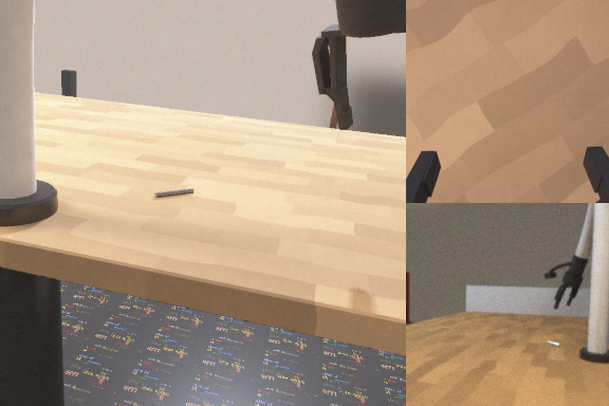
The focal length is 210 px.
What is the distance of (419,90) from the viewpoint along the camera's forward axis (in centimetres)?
21.7

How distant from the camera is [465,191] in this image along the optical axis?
0.782ft

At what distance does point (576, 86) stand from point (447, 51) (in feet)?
0.476

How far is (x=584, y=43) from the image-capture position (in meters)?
0.226

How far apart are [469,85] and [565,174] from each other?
0.154 m

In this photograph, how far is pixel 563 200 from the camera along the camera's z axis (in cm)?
25.2

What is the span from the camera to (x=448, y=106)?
0.222 m

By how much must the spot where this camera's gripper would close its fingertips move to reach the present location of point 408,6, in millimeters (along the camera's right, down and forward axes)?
(-100, -127, 82)

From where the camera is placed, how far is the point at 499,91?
0.225 metres

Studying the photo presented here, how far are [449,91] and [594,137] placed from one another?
175 mm

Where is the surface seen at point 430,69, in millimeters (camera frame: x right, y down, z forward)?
(-81, -33, 215)

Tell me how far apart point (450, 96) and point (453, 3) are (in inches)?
3.69

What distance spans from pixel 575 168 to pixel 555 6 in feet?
0.608

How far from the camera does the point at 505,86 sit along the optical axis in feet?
0.738

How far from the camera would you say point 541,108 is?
232 mm

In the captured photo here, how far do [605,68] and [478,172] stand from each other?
0.615 feet

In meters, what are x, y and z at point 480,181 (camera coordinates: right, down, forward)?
(-0.032, 0.092, 0.238)

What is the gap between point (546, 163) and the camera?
243 mm

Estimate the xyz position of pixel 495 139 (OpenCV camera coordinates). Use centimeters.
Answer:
(-1.4, 4.3, 23.3)
